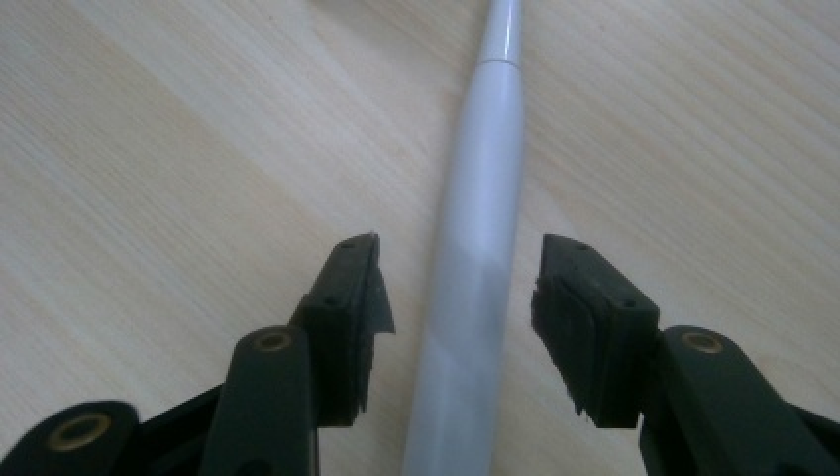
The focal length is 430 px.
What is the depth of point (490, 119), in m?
0.150
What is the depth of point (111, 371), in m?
0.143
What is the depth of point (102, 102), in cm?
15.8
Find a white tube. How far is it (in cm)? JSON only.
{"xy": [456, 387], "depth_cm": 12.9}
